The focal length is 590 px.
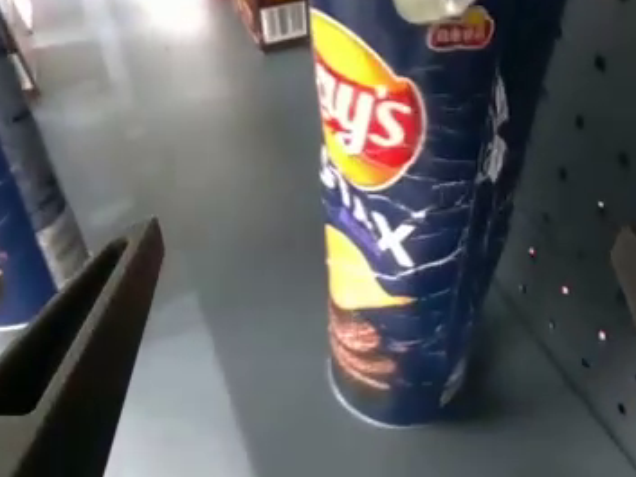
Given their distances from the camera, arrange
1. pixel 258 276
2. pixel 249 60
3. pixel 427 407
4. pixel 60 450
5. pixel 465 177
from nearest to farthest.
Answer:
pixel 60 450 < pixel 465 177 < pixel 427 407 < pixel 258 276 < pixel 249 60

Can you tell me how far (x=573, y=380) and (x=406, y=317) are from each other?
12.1 cm

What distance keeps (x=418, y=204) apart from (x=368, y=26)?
54 millimetres

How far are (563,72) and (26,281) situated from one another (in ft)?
0.842

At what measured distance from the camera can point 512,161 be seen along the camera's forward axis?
168mm

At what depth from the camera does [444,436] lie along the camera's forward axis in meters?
0.265

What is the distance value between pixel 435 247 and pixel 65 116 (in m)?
0.369

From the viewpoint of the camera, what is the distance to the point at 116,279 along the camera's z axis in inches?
4.03

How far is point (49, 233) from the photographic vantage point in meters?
0.288

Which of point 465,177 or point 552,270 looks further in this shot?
point 552,270

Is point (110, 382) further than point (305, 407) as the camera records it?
No

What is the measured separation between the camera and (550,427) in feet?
0.862

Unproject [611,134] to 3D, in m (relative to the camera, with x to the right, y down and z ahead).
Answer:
(0.106, -0.038, 0.207)

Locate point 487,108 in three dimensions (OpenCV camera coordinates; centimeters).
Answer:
(4.3, -3.3, 14.8)

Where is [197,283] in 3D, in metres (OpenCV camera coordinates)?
(-0.068, 0.026, 0.337)

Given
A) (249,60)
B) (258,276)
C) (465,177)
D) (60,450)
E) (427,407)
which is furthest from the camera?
(249,60)

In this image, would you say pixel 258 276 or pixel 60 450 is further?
pixel 258 276

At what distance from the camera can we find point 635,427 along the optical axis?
0.243 m

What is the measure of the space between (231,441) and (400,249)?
0.476 ft

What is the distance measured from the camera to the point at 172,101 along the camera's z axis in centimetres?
46.1

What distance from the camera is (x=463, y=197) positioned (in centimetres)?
16.7

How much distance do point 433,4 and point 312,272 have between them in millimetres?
226

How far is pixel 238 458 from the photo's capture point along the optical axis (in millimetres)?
268
